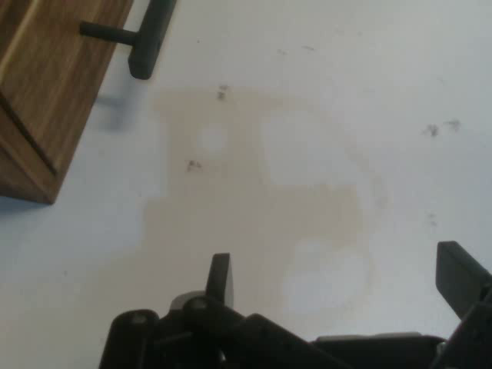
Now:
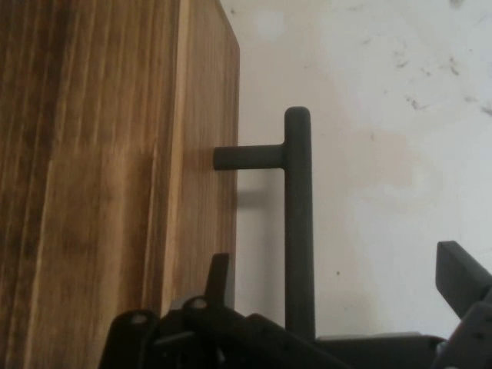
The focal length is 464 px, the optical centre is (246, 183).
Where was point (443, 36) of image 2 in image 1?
out of view
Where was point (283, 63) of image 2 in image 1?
out of view
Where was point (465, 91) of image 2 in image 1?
out of view
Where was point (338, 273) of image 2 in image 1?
[196, 40]
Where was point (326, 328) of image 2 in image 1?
[177, 67]
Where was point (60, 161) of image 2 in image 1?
out of view
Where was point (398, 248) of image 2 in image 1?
[240, 33]
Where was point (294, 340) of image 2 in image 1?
on the gripper
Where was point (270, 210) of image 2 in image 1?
out of view
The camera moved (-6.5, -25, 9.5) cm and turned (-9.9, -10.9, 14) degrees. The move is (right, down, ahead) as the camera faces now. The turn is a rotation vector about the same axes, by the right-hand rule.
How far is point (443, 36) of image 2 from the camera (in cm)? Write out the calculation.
Same point in image 1: out of view, so can't triangulate
Estimated depth ≈ 32.2 cm
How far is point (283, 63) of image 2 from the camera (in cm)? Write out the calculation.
Same point in image 1: out of view, so can't triangulate
Estimated depth ≈ 34.1 cm
